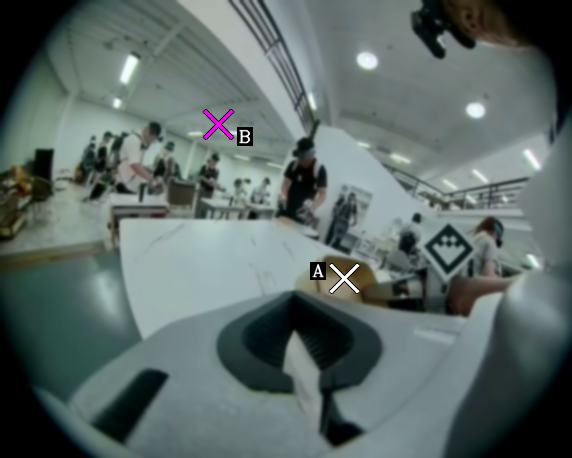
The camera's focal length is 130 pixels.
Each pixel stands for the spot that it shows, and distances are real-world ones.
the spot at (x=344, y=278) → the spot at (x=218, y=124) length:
5.2 metres
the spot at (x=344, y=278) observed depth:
0.2 metres
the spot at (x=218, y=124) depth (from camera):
3.4 metres
